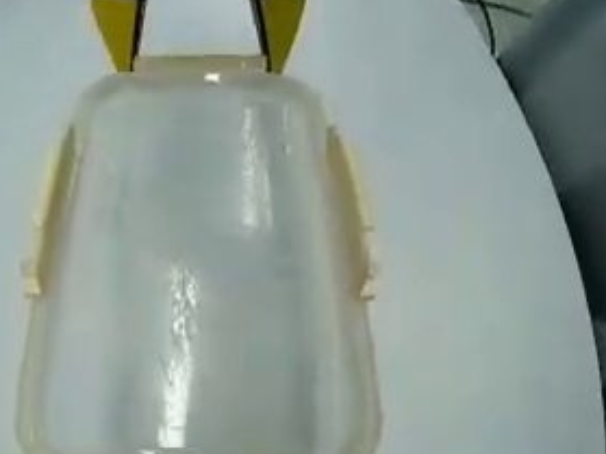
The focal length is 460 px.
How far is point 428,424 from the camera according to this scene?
24.2 cm

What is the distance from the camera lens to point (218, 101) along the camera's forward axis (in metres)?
0.20

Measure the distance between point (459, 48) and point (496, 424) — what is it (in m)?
0.35

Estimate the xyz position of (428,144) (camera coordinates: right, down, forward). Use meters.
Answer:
(0.101, -0.066, 0.352)

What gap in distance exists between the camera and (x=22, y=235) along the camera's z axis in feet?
0.91

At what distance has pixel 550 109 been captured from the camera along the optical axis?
399 millimetres

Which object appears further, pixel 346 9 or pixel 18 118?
pixel 346 9

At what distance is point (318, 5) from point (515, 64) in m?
0.21

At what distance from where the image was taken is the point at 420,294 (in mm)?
285

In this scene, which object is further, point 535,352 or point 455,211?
point 455,211

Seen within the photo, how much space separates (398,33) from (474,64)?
0.265 feet

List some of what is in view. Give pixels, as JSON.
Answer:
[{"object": "clear plastic container", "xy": [200, 279]}]

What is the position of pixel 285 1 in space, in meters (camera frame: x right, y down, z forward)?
(-0.003, -0.099, 0.184)

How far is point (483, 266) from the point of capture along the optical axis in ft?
0.98

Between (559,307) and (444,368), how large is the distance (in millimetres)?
109

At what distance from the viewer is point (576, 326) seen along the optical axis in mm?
285

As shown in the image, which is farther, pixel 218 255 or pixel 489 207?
pixel 489 207

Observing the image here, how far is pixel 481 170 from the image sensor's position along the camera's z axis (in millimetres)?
345
